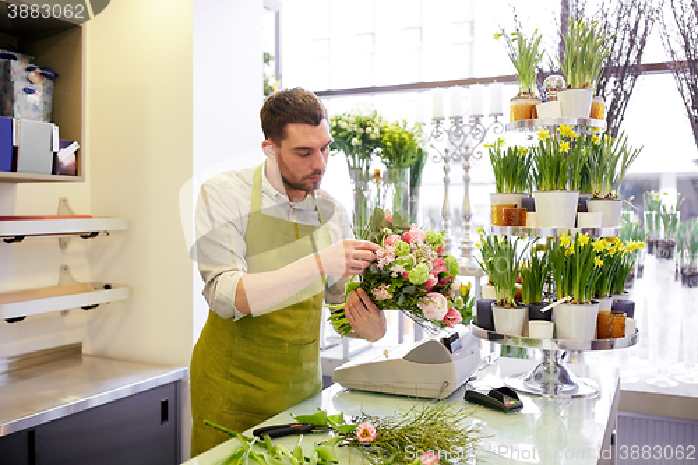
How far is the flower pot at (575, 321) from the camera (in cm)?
164.7
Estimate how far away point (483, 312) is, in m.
1.788
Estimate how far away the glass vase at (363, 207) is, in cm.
204.9
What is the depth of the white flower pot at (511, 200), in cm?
183.4
